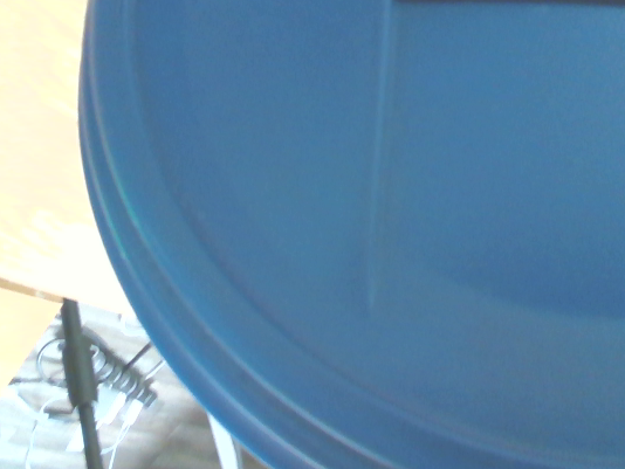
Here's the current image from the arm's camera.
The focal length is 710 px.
1. what is distance of pixel x=38, y=440 to the camera
(A) 6.9 feet
(B) 14.3 feet
(A) 6.9 feet
2. What's the camera depth reading for pixel x=152, y=423?
(A) 7.2 feet
(B) 11.5 feet
(A) 7.2 feet
3. For this image, determine the depth of pixel x=21, y=462.
(A) 4.9 feet
(B) 7.0 feet
(B) 7.0 feet
